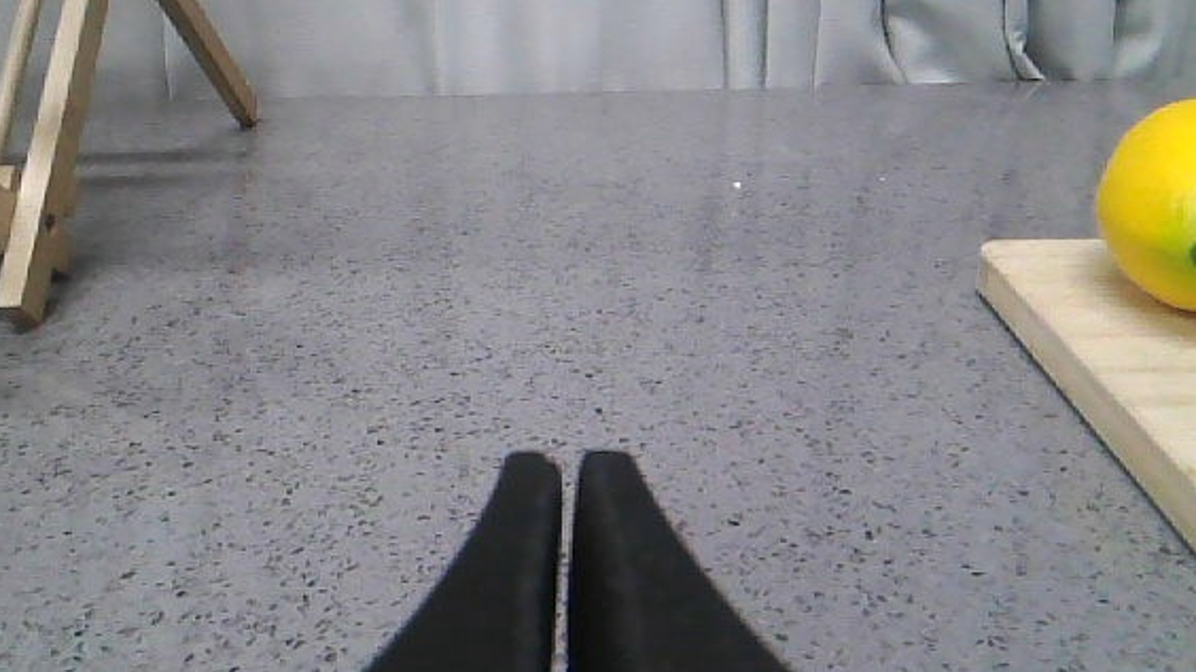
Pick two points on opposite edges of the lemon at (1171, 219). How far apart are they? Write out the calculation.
Actual size ≈ 6.4 cm
Endpoints: (1171, 104), (1171, 306)
Size in pixels = 306 - 104 = 202 px
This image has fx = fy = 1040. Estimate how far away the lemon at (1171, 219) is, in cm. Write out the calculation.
Depth = focal length * actual size / size in pixels = 1040 * 6.4 / 202 = 33.0 cm
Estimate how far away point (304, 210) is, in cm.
49.7
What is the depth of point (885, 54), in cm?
69.3
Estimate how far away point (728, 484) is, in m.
0.283
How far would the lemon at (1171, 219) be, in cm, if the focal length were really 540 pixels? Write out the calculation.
Depth = focal length * actual size / size in pixels = 540 * 6.4 / 202 = 17.1 cm
